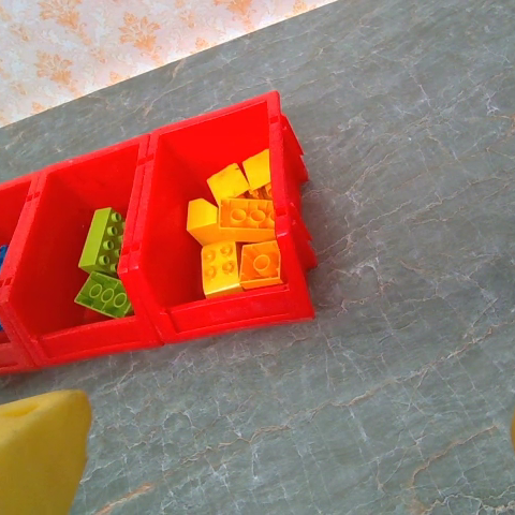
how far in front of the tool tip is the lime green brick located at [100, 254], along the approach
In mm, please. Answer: Approx. 274 mm.
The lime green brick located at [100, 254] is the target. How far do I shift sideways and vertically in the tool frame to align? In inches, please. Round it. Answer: Go 7 in to the left and 4 in down.
